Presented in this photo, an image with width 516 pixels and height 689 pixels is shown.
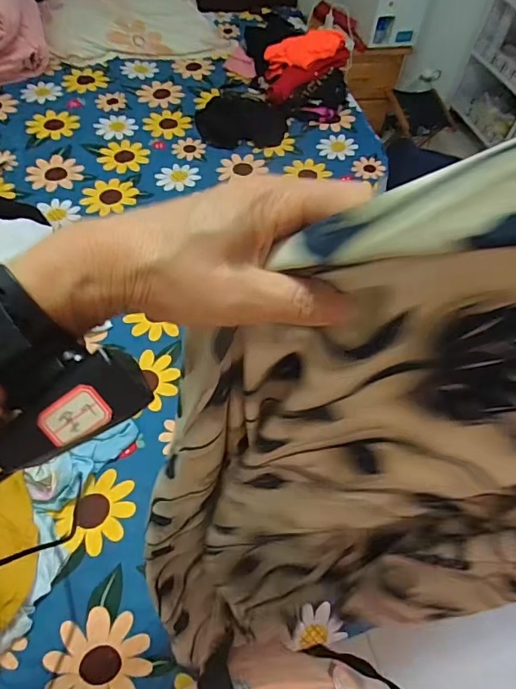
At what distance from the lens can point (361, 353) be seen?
9.19 inches

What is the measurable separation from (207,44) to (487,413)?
2090 millimetres

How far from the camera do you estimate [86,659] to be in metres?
0.746

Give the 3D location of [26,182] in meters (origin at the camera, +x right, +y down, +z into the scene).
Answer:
(-0.691, -0.482, 1.373)

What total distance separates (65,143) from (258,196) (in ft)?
5.063

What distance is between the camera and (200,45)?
74.25 inches

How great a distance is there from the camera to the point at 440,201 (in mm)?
161

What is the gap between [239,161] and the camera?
4.977 ft

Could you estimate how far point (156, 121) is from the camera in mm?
1607

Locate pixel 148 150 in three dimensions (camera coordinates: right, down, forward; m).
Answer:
(-0.358, -0.638, 1.511)

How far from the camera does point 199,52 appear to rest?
187.9 centimetres

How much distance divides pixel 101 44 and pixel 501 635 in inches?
106.41

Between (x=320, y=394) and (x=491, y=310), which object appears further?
(x=320, y=394)

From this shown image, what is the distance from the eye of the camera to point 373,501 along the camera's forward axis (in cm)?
33.9

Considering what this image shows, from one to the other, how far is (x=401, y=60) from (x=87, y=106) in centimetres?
159.0

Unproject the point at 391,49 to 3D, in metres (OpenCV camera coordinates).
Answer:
(0.648, -1.433, 2.233)

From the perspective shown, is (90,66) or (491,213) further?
(90,66)

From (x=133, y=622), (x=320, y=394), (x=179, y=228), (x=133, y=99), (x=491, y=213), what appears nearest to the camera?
(x=491, y=213)

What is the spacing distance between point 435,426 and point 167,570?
1.551 feet

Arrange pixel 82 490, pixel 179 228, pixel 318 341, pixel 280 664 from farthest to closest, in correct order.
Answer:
pixel 82 490 → pixel 280 664 → pixel 318 341 → pixel 179 228

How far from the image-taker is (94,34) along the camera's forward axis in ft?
5.929

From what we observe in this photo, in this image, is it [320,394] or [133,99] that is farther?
[133,99]

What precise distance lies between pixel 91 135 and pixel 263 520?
4.878 ft
